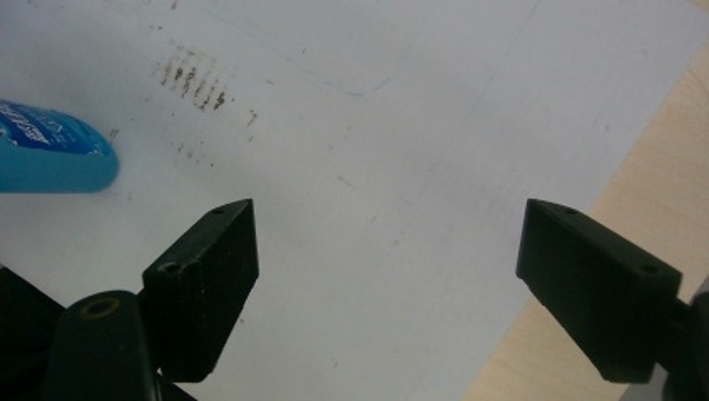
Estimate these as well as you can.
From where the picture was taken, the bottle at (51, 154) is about 25.6cm away.
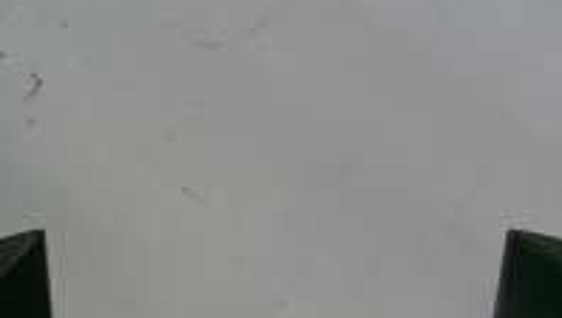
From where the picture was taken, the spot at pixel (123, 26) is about 30.9cm away.
